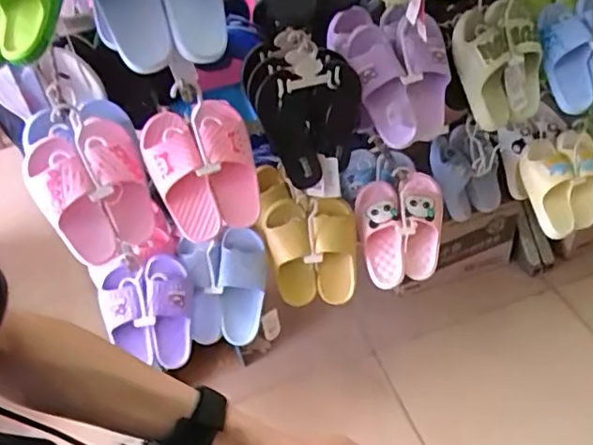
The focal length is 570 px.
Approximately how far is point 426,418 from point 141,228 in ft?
3.207

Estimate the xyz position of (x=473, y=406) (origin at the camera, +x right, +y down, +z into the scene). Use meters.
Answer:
(0.477, 0.494, 1.548)

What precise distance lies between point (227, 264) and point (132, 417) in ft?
2.517

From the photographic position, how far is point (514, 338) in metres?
1.630

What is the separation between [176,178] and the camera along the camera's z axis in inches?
38.39

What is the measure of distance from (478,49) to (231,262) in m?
0.654

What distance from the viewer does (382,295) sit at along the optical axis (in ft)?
5.778

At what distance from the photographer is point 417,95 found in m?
1.122

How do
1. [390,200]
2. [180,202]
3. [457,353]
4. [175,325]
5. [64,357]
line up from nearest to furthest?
[64,357]
[180,202]
[175,325]
[390,200]
[457,353]

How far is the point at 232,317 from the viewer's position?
1216 mm

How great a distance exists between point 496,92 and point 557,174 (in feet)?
1.029

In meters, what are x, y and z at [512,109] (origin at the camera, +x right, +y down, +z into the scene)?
(0.462, -0.241, 1.226)

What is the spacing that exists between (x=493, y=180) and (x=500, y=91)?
283 millimetres

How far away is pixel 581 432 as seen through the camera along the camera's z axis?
1437mm

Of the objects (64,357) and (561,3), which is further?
(561,3)

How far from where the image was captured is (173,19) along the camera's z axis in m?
0.801

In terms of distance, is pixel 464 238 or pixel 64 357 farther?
pixel 464 238

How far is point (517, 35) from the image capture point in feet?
3.820

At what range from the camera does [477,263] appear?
1776mm

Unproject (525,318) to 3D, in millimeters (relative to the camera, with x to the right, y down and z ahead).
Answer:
(658, 276, 1647)

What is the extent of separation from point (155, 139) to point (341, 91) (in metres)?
0.342

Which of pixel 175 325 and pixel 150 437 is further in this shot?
pixel 175 325

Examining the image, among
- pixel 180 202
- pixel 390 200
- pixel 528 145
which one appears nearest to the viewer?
pixel 180 202
